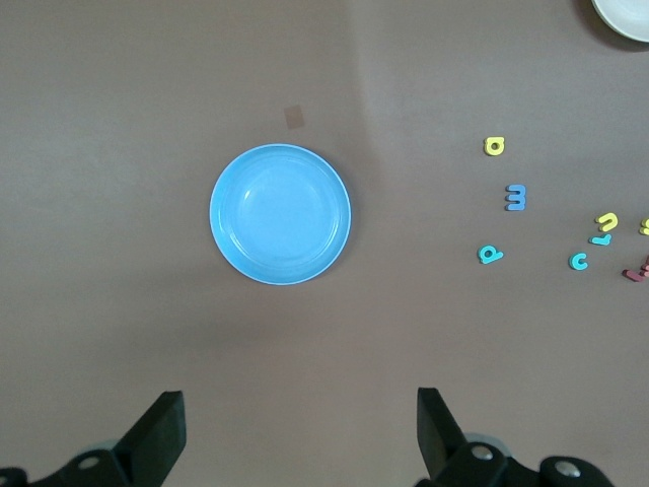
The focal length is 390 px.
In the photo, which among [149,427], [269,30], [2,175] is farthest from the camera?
[2,175]

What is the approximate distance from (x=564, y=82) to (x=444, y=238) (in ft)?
0.877

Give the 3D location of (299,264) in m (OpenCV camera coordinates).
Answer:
(-0.041, 0.024, 0.575)

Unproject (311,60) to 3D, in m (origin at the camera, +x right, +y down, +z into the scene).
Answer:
(-0.022, -0.257, 0.537)

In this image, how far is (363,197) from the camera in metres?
0.567

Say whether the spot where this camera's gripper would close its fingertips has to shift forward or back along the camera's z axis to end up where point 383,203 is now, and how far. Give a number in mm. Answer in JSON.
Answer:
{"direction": "forward", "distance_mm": 403}

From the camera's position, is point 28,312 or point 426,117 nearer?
point 426,117

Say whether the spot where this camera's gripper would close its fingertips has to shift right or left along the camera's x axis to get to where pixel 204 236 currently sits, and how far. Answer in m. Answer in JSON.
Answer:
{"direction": "left", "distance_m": 0.172}

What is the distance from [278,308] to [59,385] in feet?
1.239

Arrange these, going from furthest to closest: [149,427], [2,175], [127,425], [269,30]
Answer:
[127,425] → [2,175] → [269,30] → [149,427]

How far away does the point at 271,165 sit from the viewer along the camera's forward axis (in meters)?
0.557

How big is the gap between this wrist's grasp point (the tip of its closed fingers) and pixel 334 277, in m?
0.423

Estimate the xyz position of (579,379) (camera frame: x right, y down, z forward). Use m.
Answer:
(0.393, 0.206, 0.608)

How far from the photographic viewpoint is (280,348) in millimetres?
606

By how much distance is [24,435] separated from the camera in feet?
2.093

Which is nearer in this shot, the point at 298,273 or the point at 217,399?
the point at 298,273

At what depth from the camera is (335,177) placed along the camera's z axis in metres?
0.542

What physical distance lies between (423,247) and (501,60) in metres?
0.277

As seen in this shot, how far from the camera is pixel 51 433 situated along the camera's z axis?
637 mm

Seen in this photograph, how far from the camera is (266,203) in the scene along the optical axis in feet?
1.858

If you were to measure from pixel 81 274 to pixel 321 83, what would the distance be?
1.496 ft

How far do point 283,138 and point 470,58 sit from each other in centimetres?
27.8

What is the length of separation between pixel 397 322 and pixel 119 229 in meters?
0.438

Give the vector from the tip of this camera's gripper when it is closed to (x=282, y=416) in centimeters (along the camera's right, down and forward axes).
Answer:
(-6.2, 20.7, 46.1)

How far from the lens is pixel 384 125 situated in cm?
55.0

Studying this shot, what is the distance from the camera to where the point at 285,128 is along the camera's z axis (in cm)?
55.3

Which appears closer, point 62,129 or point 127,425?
point 62,129
